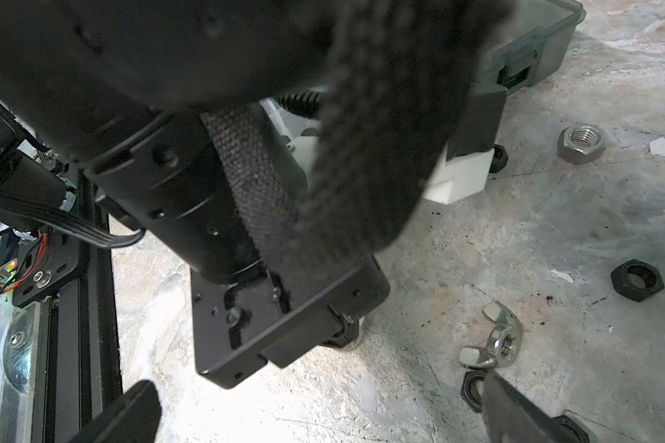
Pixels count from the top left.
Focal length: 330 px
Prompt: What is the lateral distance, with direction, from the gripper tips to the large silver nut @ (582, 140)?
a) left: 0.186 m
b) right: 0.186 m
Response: b)

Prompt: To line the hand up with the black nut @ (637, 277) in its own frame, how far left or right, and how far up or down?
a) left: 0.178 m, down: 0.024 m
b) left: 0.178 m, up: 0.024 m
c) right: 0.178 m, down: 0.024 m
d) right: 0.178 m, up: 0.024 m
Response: c)

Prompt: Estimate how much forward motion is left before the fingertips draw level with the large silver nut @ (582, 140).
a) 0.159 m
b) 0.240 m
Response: a)

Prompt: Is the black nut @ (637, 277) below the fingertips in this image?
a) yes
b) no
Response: b)

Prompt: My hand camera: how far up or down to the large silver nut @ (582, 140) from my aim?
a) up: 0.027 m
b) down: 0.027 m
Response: a)

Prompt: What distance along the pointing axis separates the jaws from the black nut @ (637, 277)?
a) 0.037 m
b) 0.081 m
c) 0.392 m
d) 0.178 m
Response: b)

